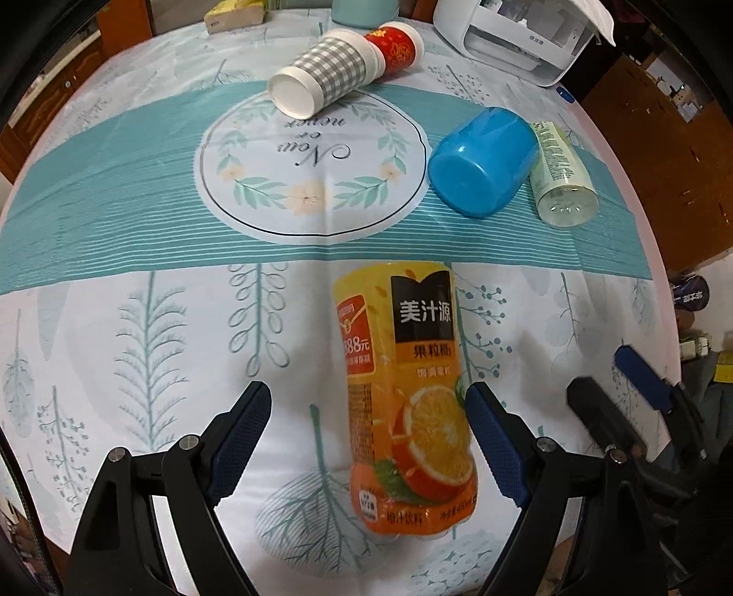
- From the camera's point of view, is the surface at x=328, y=264 or the orange juice bottle seen at x=407, y=394 farther away?
- the surface at x=328, y=264
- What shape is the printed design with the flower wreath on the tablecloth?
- It is an oval.
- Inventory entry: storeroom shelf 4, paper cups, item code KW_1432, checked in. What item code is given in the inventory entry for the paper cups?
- KW_1432
- What distance is the surface at x=554, y=118 from the camera at (metres)?
- 0.315 m
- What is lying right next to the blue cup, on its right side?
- A pale green and white container with a clear end
- Check whether the distance from the camera to the surface at x=531, y=415 exceeds 0.4 m. (Y/N)
- N
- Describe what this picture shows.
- A gripper with dark jaws is over a table with a leaf-patterned cloth, where drink containers and cups are lying.
- Quick one: depth of the surface at x=165, y=268 (metres)?
- 0.158 m
